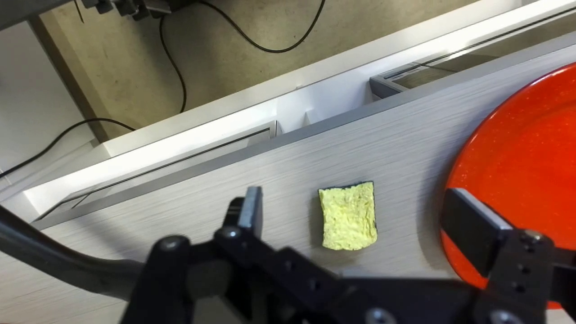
Q: In the real world, how wide is the sponge at 351,233? A rough figure will do.
A: 48 millimeters
